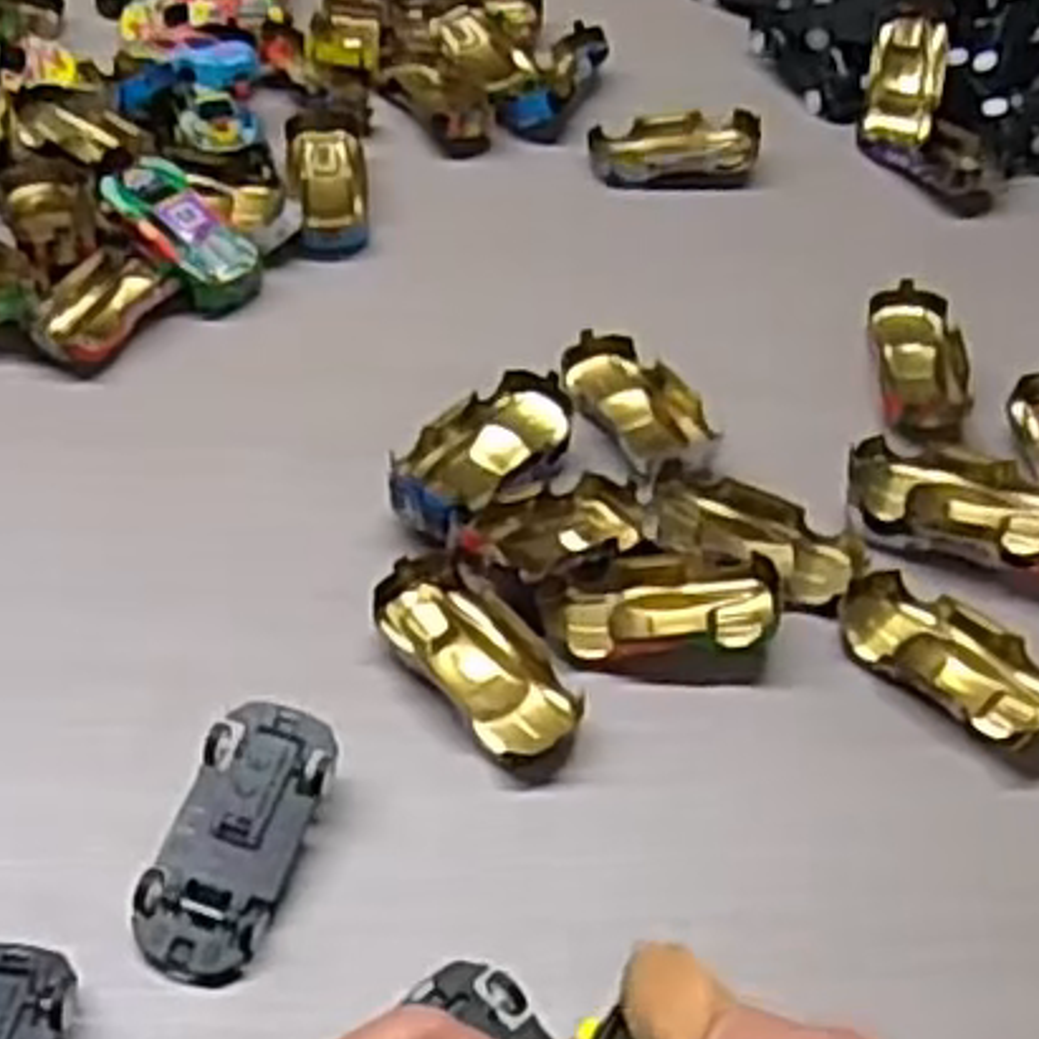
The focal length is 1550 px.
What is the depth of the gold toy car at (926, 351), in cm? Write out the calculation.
Opposite edges: (906, 278), (935, 442)
True span: about 5.5 cm
Span in pixels = sqrt((935 - 906)^2 + (442 - 278)^2) = 167 px
Depth = focal length * true span / span in pixels = 1550 * 5.5 / 167 = 51.0 cm
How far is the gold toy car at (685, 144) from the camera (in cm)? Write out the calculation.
Opposite edges: (587, 148), (760, 148)
True span: about 6.5 cm
Span in pixels = 760 - 587 = 173 px
Depth = focal length * true span / span in pixels = 1550 * 6.5 / 173 = 58.2 cm
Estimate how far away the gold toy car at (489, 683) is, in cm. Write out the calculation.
Opposite edges: (392, 566), (570, 755)
True span: about 6.8 cm
Span in pixels = sqrt((570 - 392)^2 + (755 - 566)^2) = 260 px
Depth = focal length * true span / span in pixels = 1550 * 6.8 / 260 = 40.5 cm
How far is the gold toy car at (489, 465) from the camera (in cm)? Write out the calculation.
Opposite edges: (392, 508), (567, 396)
True span: about 6.0 cm
Span in pixels = sqrt((567 - 392)^2 + (508 - 396)^2) = 208 px
Depth = focal length * true span / span in pixels = 1550 * 6.0 / 208 = 44.7 cm
